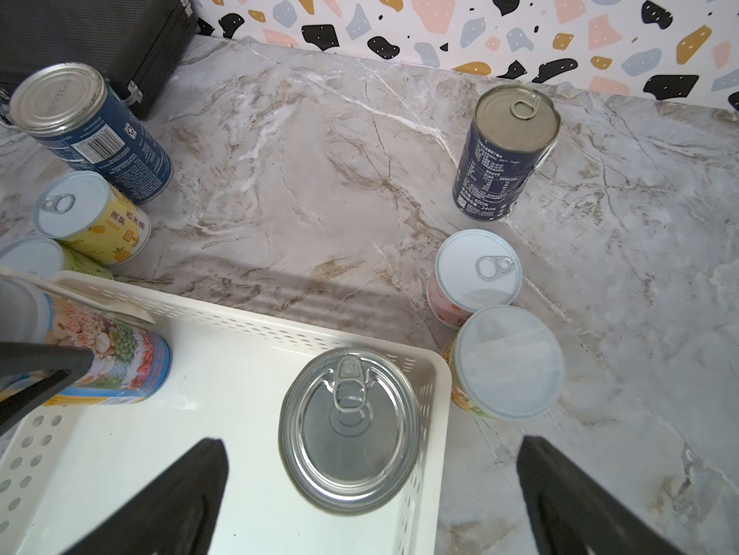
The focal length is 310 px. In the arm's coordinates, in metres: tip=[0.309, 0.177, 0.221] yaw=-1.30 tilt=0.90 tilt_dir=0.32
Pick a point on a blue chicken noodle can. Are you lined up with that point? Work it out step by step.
Blue chicken noodle can: pixel (350, 428)
Spot straight below the gripper: (385, 442)
Error right in the picture ≈ -0.021 m
Error up in the picture ≈ 0.008 m
Picture right, in the arm's axes = (cos(yaw), sin(yaw)) = (cos(-1.30), sin(-1.30)) = (0.267, -0.964)
Picture up, in the arm's axes = (-sin(yaw), cos(yaw)) = (0.964, 0.267)
Move = error right * picture right + error up * picture up = -0.021 * (0.267, -0.964) + 0.008 * (0.964, 0.267) = (0.002, 0.022) m
Goal = tip + move = (0.309, 0.177) + (0.002, 0.022) = (0.311, 0.199) m
Length of the move = sqrt(0.002^2 + 0.022^2) = 0.022 m
Lined up (within 0.02 m)? 0.022 >= 0.02, so no
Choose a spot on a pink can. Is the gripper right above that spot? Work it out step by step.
Pink can: pixel (469, 278)
Spot straight below the gripper: (385, 442)
Error right in the picture ≈ 0.073 m
Error up in the picture ≈ 0.120 m
Picture right, in the arm's axes = (cos(yaw), sin(yaw)) = (cos(-1.30), sin(-1.30)) = (0.267, -0.964)
Picture up, in the arm's axes = (-sin(yaw), cos(yaw)) = (0.964, 0.267)
Move = error right * picture right + error up * picture up = 0.073 * (0.267, -0.964) + 0.120 * (0.964, 0.267) = (0.135, -0.038) m
Goal = tip + move = (0.309, 0.177) + (0.135, -0.038) = (0.444, 0.139) m
Length of the move = sqrt(0.135^2 + (-0.038)^2) = 0.140 m
Lined up (within 0.02 m)? 0.140 >= 0.02, so no
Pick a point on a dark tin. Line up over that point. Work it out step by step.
Dark tin: pixel (503, 148)
Spot straight below the gripper: (385, 442)
Error right in the picture ≈ 0.102 m
Error up in the picture ≈ 0.211 m
Picture right, in the arm's axes = (cos(yaw), sin(yaw)) = (cos(-1.30), sin(-1.30)) = (0.267, -0.964)
Picture up, in the arm's axes = (-sin(yaw), cos(yaw)) = (0.964, 0.267)
Move = error right * picture right + error up * picture up = 0.102 * (0.267, -0.964) + 0.211 * (0.964, 0.267) = (0.231, -0.042) m
Goal = tip + move = (0.309, 0.177) + (0.231, -0.042) = (0.540, 0.135) m
Length of the move = sqrt(0.231^2 + (-0.042)^2) = 0.235 m
Lined up before moving (within 0.02 m)? 0.235 >= 0.02, so no
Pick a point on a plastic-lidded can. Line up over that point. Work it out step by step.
Plastic-lidded can: pixel (503, 360)
Spot straight below the gripper: (385, 442)
Error right in the picture ≈ 0.083 m
Error up in the picture ≈ 0.050 m
Picture right, in the arm's axes = (cos(yaw), sin(yaw)) = (cos(-1.30), sin(-1.30)) = (0.267, -0.964)
Picture up, in the arm's axes = (-sin(yaw), cos(yaw)) = (0.964, 0.267)
Move = error right * picture right + error up * picture up = 0.083 * (0.267, -0.964) + 0.050 * (0.964, 0.267) = (0.070, -0.067) m
Goal = tip + move = (0.309, 0.177) + (0.070, -0.067) = (0.379, 0.110) m
Length of the move = sqrt(0.070^2 + (-0.067)^2) = 0.097 m
Lined up before moving (within 0.02 m)? 0.097 >= 0.02, so no
